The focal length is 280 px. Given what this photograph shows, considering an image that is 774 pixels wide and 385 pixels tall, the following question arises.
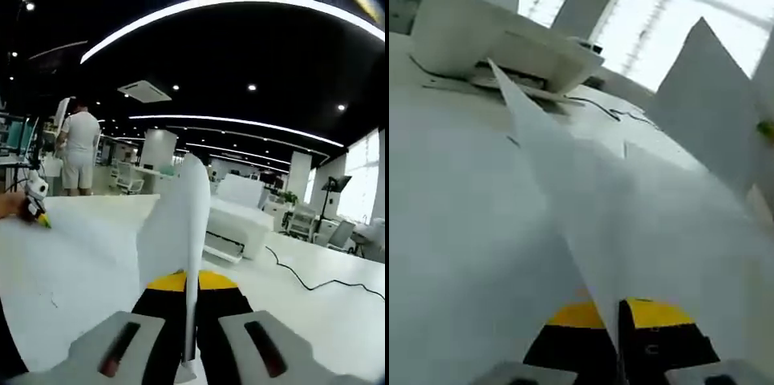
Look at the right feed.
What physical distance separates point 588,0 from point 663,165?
3019 mm

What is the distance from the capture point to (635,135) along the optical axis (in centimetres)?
72.9

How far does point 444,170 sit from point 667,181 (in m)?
0.357

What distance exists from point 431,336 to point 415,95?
1.006 feet

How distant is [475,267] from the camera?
13.3 centimetres

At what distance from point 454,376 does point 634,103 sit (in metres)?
2.757

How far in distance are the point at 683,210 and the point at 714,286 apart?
15.5 cm

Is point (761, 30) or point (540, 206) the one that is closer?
point (540, 206)

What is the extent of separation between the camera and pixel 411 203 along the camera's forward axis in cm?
14.6

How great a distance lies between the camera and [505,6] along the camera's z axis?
62.3cm

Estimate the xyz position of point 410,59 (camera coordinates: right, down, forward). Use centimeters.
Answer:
(-34.9, -24.9, 41.6)

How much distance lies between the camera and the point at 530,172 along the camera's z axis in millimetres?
257

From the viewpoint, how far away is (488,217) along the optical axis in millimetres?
174

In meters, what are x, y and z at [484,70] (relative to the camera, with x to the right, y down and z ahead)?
(-0.205, -0.242, 0.497)

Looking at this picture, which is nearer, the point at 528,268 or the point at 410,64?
the point at 528,268

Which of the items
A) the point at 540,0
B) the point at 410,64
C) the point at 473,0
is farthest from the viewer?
the point at 540,0

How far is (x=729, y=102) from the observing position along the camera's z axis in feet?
1.268

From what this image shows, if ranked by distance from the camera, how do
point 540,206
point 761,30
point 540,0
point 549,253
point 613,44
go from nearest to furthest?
point 549,253 < point 540,206 < point 761,30 < point 613,44 < point 540,0

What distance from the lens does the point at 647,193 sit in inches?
13.62

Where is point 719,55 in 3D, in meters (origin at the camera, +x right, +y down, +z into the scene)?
(0.218, -0.219, 0.357)

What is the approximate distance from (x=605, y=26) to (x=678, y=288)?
312.4cm

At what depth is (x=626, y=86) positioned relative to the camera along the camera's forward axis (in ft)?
8.576

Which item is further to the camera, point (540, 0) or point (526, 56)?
point (540, 0)
